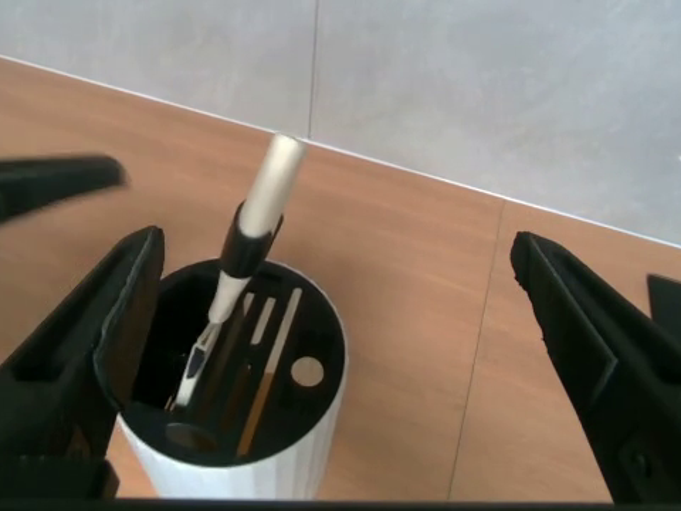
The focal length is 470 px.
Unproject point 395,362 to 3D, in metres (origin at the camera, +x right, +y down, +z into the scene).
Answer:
(0.060, 0.120, 0.527)

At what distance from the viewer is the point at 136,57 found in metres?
0.774

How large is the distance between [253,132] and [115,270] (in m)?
0.750

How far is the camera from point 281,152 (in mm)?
179

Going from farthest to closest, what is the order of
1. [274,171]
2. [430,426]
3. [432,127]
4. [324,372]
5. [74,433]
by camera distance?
[432,127] > [430,426] > [324,372] > [274,171] > [74,433]

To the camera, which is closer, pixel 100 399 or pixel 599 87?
pixel 100 399

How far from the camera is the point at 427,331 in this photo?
22.01 inches

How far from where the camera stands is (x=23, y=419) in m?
0.061

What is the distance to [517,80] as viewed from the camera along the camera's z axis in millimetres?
608

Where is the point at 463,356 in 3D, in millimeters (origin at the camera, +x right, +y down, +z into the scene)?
(139, 116, 540)

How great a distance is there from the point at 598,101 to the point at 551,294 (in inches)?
23.65

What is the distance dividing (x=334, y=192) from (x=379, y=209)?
0.076 metres

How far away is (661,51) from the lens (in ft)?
1.772

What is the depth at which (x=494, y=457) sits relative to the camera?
0.467m

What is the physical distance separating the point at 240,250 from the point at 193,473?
0.401 feet

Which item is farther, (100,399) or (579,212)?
(579,212)

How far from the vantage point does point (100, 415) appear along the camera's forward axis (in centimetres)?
7.8

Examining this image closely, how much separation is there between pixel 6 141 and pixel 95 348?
0.878 meters

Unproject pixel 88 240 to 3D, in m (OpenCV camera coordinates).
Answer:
(-0.345, -0.021, 0.609)

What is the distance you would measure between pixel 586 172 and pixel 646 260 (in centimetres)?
14.7

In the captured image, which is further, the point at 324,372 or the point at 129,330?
the point at 324,372

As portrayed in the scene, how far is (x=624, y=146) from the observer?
2.074ft

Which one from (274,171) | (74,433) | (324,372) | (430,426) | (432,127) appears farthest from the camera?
(432,127)
